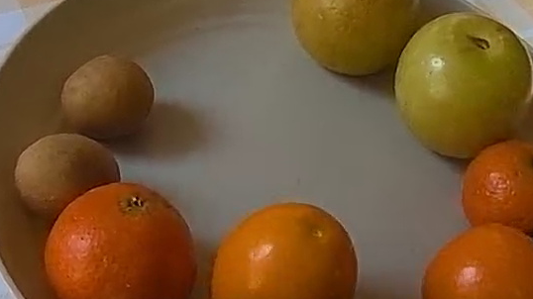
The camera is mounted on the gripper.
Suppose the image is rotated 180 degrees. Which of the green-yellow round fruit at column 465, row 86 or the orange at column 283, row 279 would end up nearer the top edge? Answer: the orange
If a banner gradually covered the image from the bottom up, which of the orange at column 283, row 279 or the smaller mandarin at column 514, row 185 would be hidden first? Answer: the orange
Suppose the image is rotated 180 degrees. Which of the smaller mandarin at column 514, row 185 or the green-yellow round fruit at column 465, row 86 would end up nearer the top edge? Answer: the smaller mandarin
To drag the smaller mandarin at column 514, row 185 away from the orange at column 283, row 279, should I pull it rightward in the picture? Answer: yes
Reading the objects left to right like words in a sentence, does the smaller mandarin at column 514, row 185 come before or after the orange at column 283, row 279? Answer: after
